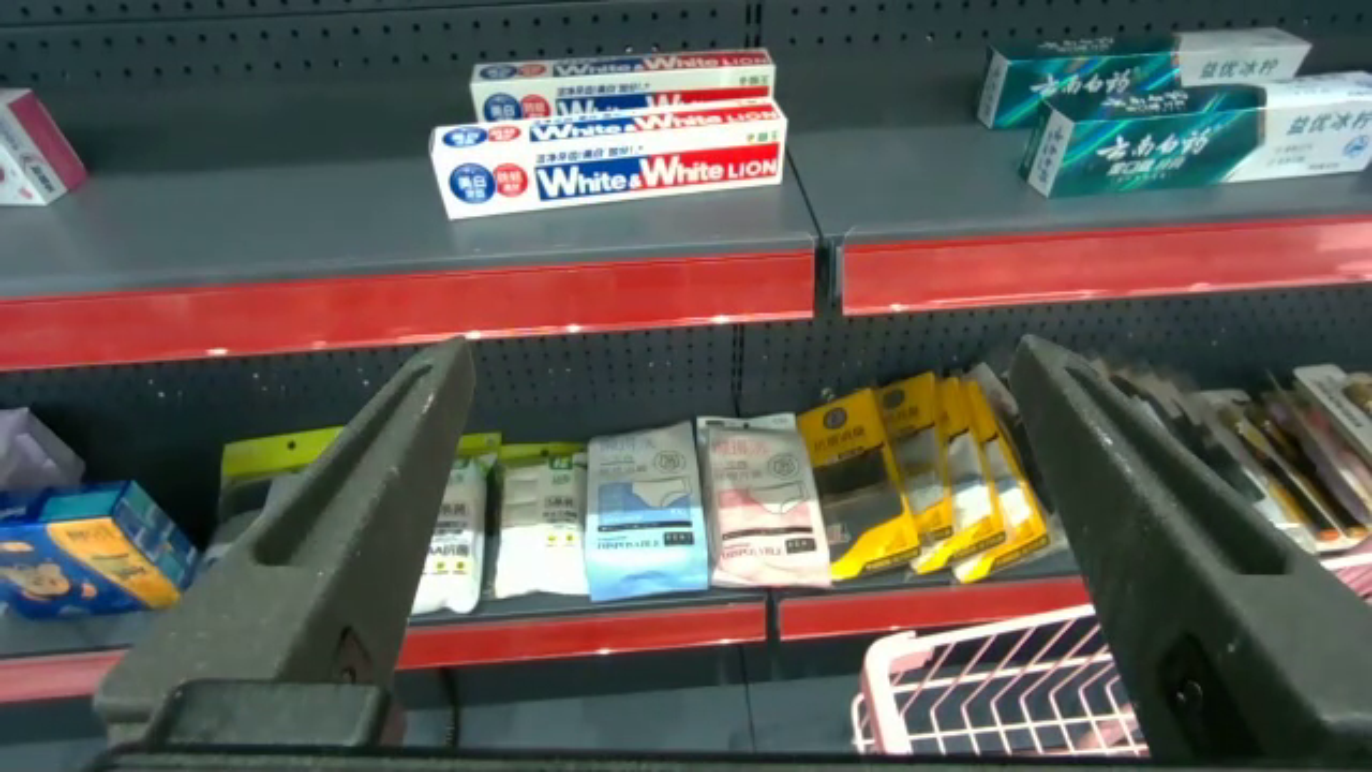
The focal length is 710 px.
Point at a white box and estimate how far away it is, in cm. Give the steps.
Pixel: (39, 164)
Edge pixels: (42, 108), (42, 204)
Apparent size = 204 - 108 = 96 px
Actual size ~ 6.1 cm
Depth = focal length * actual size / apparent size = 710 * 6.1 / 96 = 45.1 cm
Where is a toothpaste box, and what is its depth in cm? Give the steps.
Pixel: (607, 84)
Edge pixels: (472, 94), (776, 71)
Apparent size = sqrt((776 - 472)**2 + (94 - 71)**2) = 305 px
Actual size ~ 20.7 cm
Depth = focal length * actual size / apparent size = 710 * 20.7 / 305 = 48.2 cm
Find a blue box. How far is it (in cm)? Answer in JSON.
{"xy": [97, 554], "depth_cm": 64.3}
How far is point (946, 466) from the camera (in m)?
0.76
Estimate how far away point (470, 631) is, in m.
0.69
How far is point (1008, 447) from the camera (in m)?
0.77
